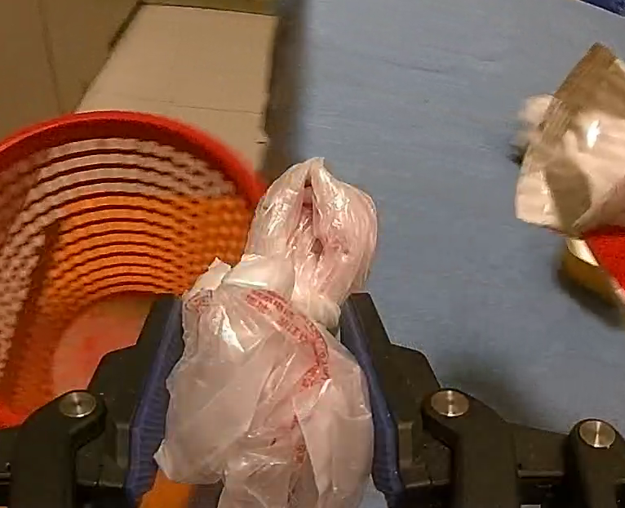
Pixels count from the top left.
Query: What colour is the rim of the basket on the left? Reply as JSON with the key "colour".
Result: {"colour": "red"}
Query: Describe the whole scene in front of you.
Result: My gripper is holding a knotted, translucent plastic bag with red printing on it. To the left is a red-orange plastic basket with slotted sides, and to the right is a blue surface with a shiny packet and some other items at its edge. A pale tiled floor shows in the background.
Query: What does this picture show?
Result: A tied plastic bag is held between the jaws of a gripper, with a slotted plastic basket on one side and a blue surface on the other.
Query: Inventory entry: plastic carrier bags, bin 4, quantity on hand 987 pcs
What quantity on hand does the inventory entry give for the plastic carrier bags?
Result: 987 pcs
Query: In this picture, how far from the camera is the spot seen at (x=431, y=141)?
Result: About 33.6 centimeters.
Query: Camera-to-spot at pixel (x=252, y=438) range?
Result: About 7.4 centimeters.
